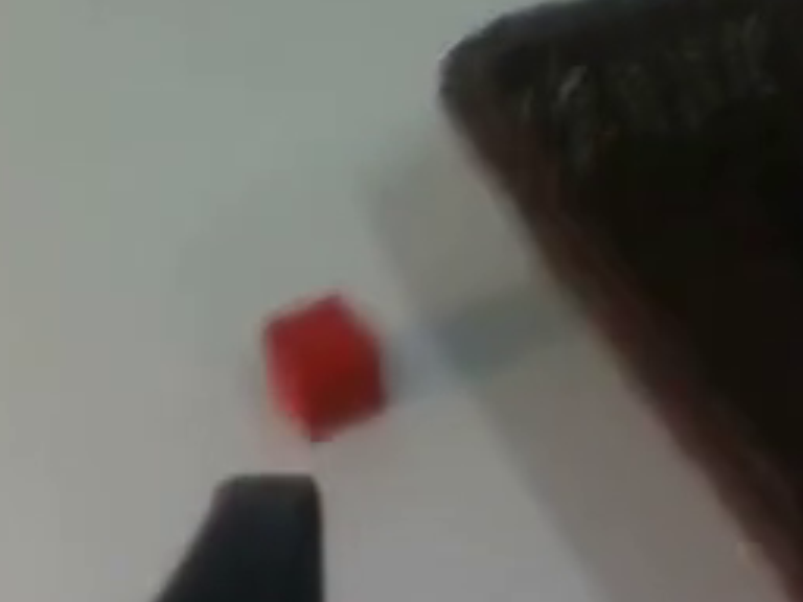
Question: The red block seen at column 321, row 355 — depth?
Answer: approximately 56.9 cm

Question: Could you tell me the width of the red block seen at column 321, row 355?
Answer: approximately 3.5 cm

